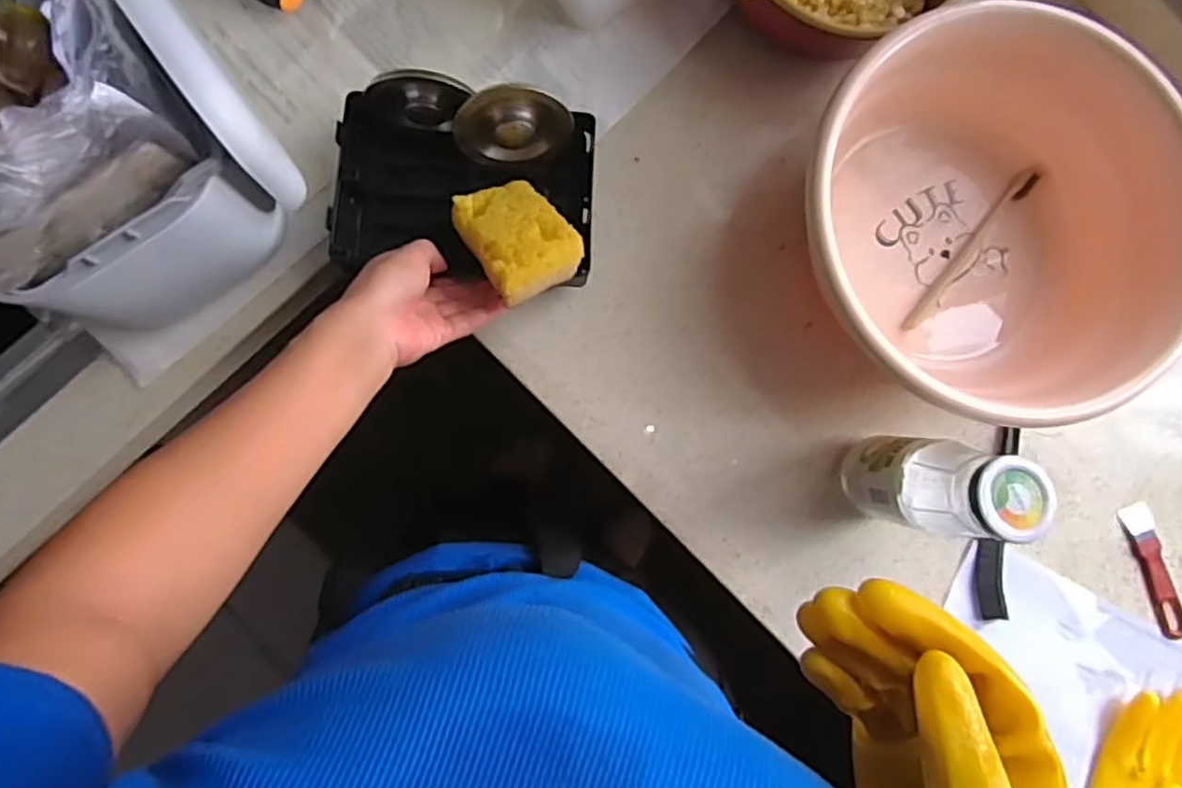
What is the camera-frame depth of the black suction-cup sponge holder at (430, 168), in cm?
51.5
